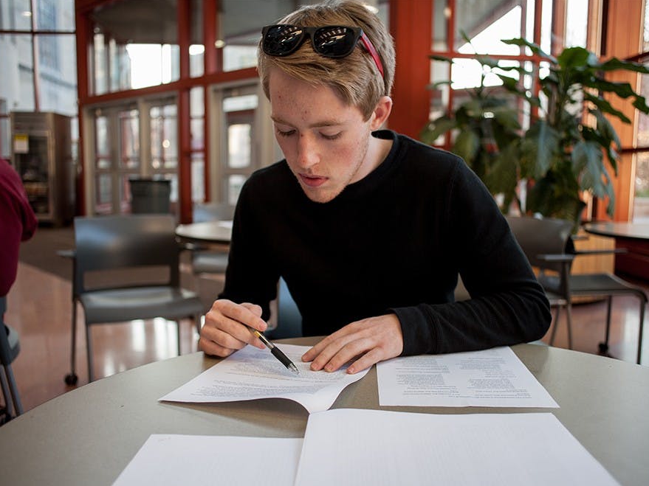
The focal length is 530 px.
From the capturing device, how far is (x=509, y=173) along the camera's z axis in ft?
10.9

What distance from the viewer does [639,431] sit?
23.5 inches

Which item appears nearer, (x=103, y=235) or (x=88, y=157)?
(x=103, y=235)

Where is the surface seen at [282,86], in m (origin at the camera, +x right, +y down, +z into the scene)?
(-0.07, -0.27, 0.92)

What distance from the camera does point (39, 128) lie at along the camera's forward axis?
9168 millimetres

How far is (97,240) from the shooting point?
8.28 ft

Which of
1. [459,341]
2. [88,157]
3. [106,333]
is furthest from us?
[88,157]

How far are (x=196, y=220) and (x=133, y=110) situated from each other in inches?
180

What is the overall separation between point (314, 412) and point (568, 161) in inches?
127

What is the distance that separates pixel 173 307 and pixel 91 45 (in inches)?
276

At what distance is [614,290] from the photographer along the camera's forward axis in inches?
107

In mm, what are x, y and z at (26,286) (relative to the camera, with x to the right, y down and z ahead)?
(-2574, 377, 4654)

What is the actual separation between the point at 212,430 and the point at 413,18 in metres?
4.09

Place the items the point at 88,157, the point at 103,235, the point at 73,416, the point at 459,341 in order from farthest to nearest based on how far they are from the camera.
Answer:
the point at 88,157 > the point at 103,235 > the point at 459,341 > the point at 73,416

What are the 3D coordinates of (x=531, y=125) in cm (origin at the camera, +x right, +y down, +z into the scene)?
(135, -77, 339)

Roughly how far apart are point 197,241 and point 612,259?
3.28 metres

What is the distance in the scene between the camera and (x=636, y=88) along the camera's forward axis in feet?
11.2

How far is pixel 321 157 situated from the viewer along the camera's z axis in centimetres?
95

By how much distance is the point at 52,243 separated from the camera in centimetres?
752

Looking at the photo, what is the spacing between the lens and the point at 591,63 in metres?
3.21

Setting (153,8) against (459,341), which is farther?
(153,8)

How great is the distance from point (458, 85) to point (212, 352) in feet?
11.4
